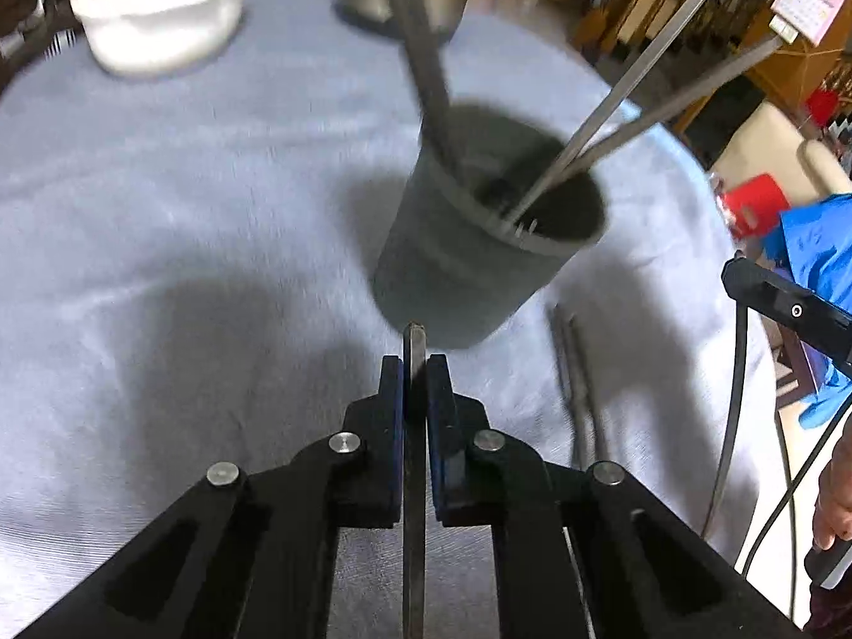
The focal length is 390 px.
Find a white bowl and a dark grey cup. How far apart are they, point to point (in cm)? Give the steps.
White bowl: pixel (136, 36), depth ≈ 21.3 cm
Dark grey cup: pixel (456, 273), depth ≈ 13.9 cm
Gap across the image ≈ 30.1 cm
Depth gap = 21.3 - 13.9 = 7.4 cm
Total distance = √(gap across the image² + depth gap²) = √(30.1² + 7.4²) = 31.0 cm
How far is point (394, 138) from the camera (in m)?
0.278
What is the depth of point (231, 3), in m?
0.260
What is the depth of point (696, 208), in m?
0.365
